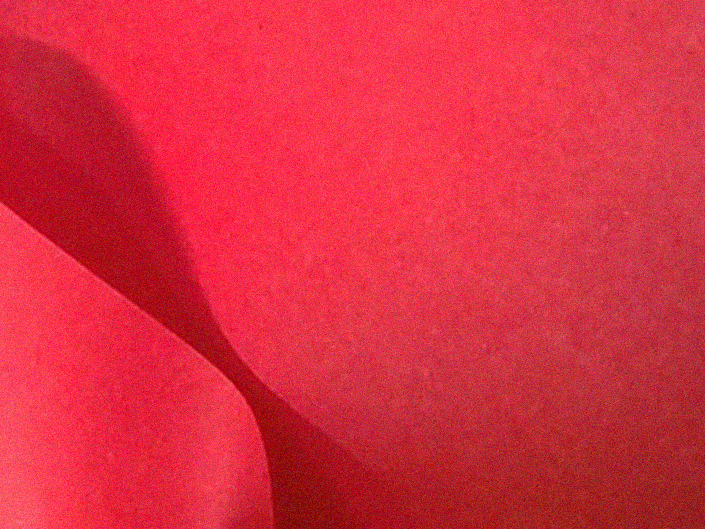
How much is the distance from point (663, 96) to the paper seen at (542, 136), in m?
0.010 meters
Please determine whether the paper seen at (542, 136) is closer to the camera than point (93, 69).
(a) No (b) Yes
(b) Yes
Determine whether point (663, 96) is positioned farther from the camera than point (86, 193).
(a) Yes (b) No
(b) No
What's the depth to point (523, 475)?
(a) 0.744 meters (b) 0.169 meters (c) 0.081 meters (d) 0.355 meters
(c) 0.081 meters
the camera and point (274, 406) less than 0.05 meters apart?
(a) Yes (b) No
(b) No
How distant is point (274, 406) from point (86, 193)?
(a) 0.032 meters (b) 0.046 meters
(a) 0.032 meters
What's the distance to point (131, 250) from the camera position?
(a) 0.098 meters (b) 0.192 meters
(a) 0.098 meters
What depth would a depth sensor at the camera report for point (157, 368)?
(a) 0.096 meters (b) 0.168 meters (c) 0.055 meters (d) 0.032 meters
(a) 0.096 meters
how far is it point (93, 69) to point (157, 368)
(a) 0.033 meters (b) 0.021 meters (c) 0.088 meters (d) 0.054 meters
(a) 0.033 meters
